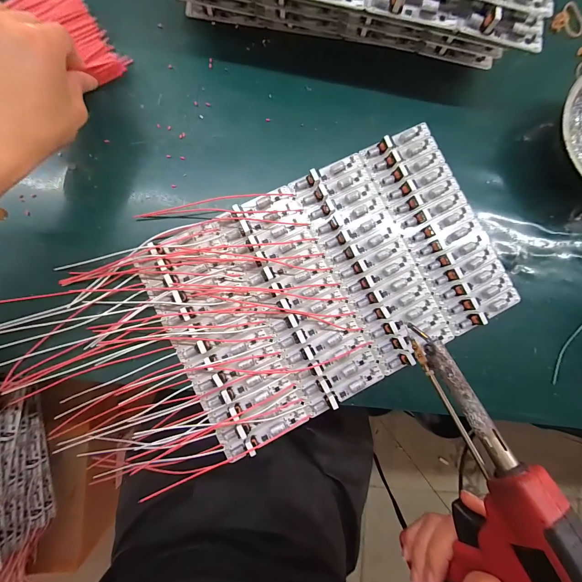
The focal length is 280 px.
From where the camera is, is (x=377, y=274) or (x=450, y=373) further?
(x=377, y=274)

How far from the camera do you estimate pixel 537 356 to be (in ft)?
0.86

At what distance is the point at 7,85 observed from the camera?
174 millimetres

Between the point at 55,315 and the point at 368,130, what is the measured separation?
0.32 m

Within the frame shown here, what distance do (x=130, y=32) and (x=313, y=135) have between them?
0.19 metres

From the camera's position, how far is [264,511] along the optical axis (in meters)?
0.32

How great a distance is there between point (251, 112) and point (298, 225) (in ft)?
0.38

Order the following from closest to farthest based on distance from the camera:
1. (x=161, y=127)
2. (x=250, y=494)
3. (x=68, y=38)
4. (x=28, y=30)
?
(x=28, y=30), (x=68, y=38), (x=161, y=127), (x=250, y=494)

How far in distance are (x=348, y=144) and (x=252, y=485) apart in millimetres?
379

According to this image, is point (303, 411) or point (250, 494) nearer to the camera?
point (303, 411)

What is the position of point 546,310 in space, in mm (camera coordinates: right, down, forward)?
(240, 18, 268)

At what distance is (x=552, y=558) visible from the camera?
0.14 metres

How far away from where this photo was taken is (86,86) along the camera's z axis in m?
0.24

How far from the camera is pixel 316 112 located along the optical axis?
26.9cm

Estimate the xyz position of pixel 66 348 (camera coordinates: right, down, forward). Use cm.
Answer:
(-18.4, 4.7, 23.4)

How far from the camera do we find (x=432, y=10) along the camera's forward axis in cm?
22.1

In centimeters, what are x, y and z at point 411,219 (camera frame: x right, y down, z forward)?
(11.1, -6.5, 26.1)

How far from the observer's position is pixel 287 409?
0.798 feet

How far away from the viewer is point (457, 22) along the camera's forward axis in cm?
22.7

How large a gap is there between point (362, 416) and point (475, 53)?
0.43m

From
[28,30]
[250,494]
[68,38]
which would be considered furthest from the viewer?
[250,494]

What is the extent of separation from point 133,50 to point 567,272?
1.498 feet
